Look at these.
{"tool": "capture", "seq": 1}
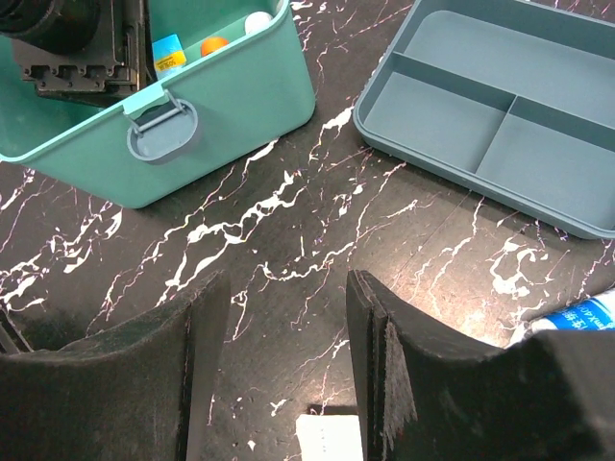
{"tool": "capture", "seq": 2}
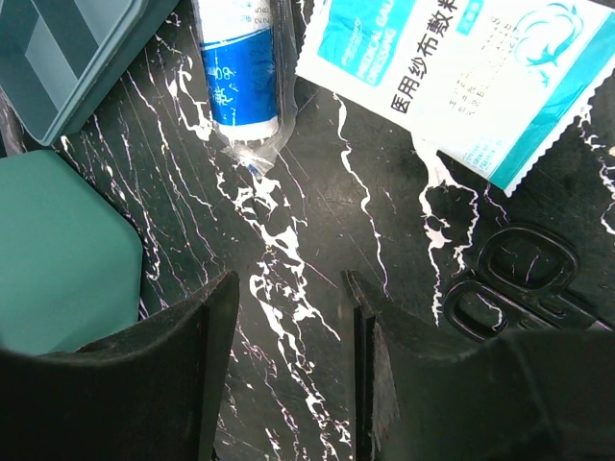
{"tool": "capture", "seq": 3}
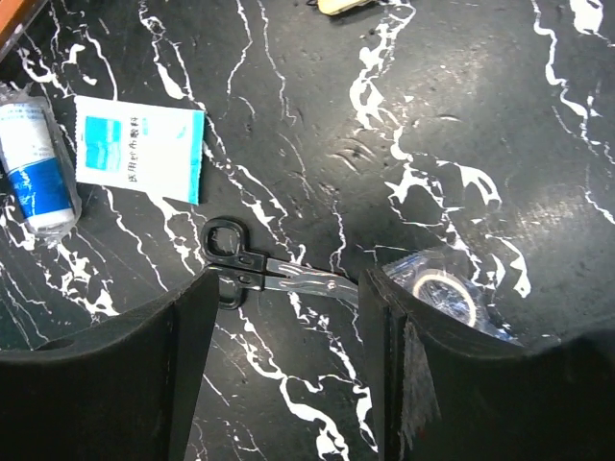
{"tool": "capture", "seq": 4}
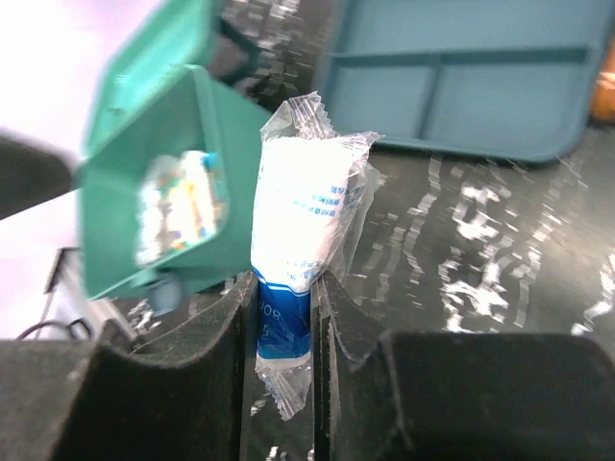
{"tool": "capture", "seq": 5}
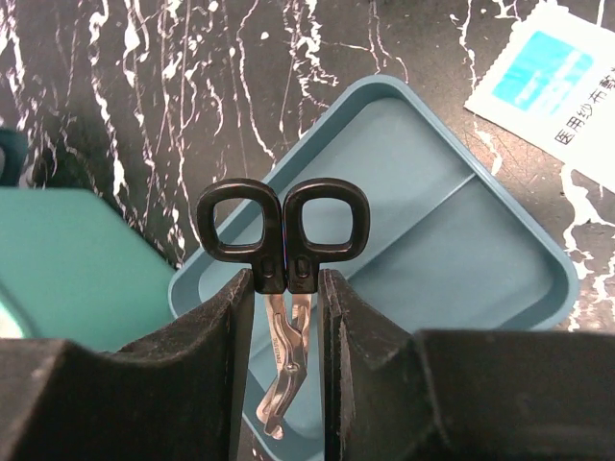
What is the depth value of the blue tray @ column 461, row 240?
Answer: 0.213 meters
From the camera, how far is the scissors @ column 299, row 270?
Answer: 0.145 meters
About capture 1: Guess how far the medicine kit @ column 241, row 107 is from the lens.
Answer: 0.272 meters
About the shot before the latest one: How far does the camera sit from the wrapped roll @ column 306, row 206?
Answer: 0.114 meters
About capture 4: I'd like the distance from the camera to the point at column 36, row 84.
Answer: 0.547 meters
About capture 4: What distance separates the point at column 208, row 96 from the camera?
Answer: 0.300 meters
